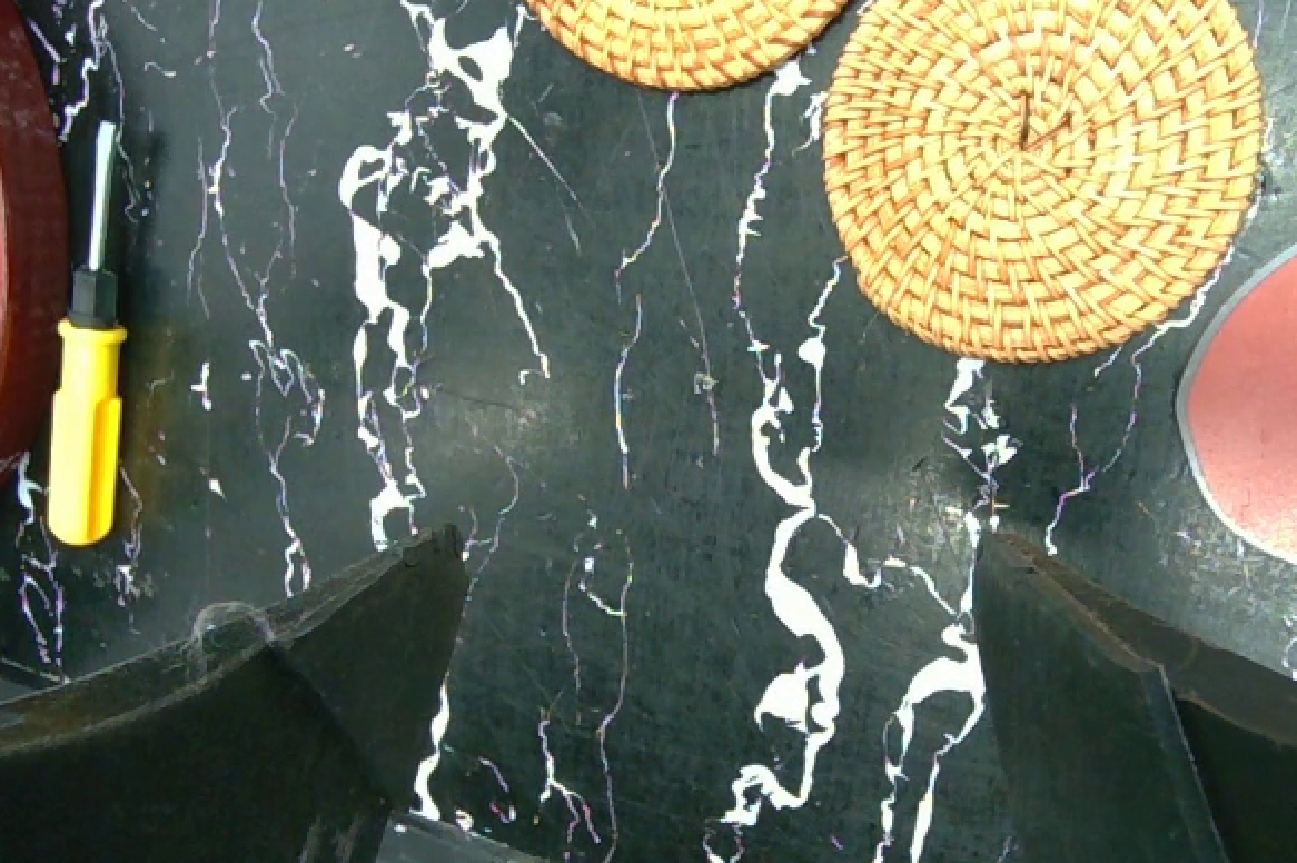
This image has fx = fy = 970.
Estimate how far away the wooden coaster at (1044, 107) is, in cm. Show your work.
Real span ≈ 9.6 cm
Edges: (826, 136), (1262, 136)
Apparent span = 1262 - 826 = 436 px
Depth = focal length × real span / apparent span = 970 × 9.6 / 436 = 21.4 cm
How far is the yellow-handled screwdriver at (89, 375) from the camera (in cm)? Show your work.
Real span ≈ 14.6 cm
Edges: (78, 544), (107, 122)
Apparent span = √((107 - 78)² + (544 - 122)²) = 423 px
Depth = focal length × real span / apparent span = 970 × 14.6 / 423 = 33.5 cm
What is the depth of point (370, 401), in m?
0.301
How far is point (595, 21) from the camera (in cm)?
24.9
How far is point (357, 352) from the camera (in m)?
0.300
